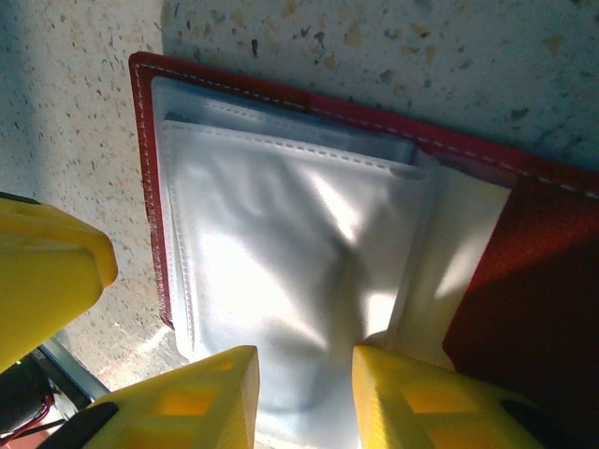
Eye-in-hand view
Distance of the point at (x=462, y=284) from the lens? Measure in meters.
0.071 meters.
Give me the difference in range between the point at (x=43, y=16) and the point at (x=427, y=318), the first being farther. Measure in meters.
0.054 meters.
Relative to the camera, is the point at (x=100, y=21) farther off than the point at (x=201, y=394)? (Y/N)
Y.
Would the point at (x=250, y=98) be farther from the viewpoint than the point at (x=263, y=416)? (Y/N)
N.
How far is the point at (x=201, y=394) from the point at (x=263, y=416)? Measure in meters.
0.065 meters.
